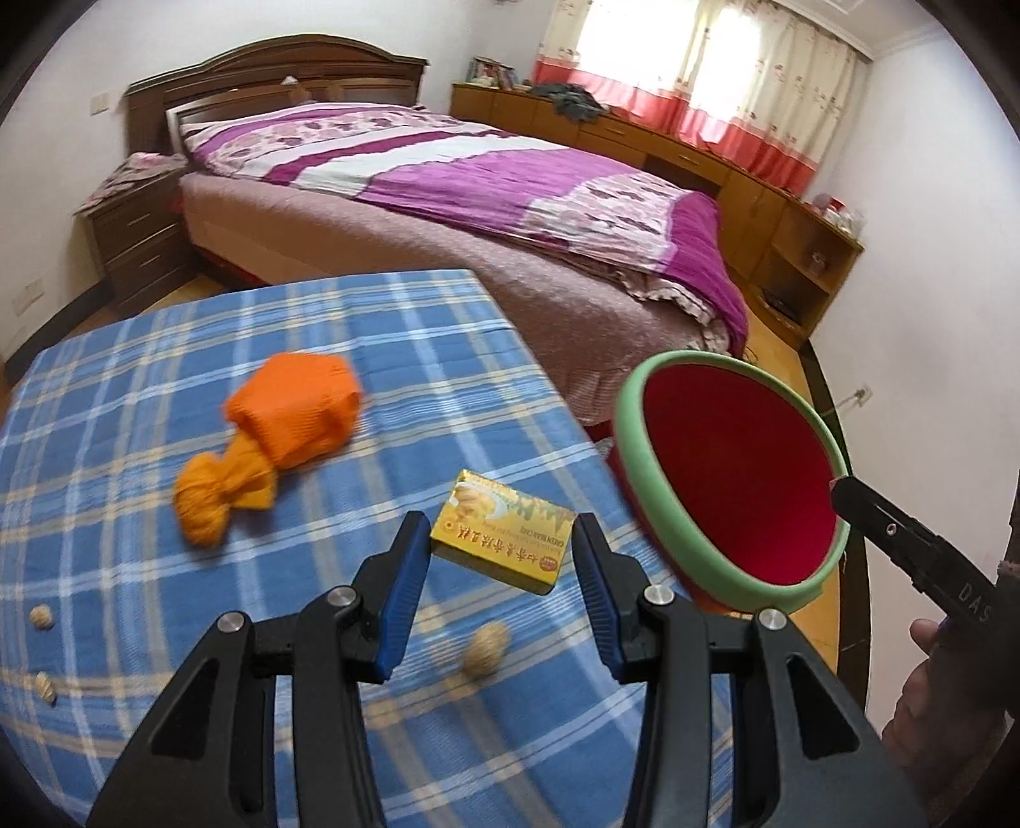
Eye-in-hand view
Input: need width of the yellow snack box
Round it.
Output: 3 centimetres
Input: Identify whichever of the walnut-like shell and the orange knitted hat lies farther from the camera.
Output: the orange knitted hat
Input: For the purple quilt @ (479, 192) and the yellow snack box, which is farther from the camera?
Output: the purple quilt
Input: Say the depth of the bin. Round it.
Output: 40 centimetres
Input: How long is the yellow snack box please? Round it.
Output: 4 centimetres
